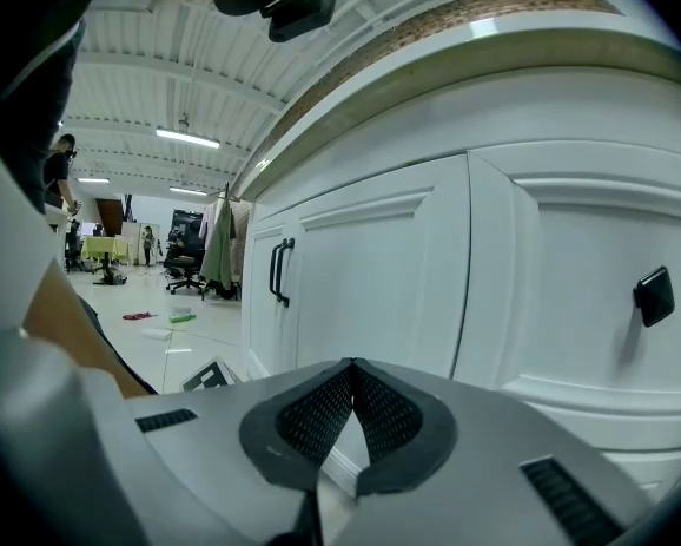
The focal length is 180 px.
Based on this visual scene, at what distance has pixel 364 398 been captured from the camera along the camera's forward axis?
0.090m

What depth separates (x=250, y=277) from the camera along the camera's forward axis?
52.3 centimetres

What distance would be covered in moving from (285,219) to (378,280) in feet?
0.842

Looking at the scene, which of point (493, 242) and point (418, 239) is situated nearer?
point (493, 242)

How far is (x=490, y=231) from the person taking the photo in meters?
0.102

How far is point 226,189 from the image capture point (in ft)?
6.531

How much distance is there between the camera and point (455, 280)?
12.2cm

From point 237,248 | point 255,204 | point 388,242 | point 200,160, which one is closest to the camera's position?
point 388,242

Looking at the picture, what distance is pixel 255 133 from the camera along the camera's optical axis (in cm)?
267.8

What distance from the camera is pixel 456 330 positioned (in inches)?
4.68

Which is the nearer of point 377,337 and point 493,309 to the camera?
point 493,309

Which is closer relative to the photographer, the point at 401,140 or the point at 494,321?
the point at 494,321

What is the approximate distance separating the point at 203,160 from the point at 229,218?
3241 millimetres

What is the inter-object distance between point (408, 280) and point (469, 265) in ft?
0.181

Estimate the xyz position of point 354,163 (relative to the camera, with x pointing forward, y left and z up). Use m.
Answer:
(0.213, -0.016, 0.145)

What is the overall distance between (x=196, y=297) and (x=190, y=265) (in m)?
0.564

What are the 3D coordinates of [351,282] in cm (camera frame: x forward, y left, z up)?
(21.2, -1.3, -1.1)

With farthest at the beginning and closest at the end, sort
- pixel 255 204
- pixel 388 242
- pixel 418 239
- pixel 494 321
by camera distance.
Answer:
pixel 255 204 > pixel 388 242 > pixel 418 239 > pixel 494 321

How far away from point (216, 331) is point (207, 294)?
1.504 m

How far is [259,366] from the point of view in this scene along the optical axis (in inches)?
18.19

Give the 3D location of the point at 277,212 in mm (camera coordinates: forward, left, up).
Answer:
(396, 148, 140)

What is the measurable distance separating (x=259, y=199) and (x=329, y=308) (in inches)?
17.70

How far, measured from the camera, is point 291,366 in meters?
0.320
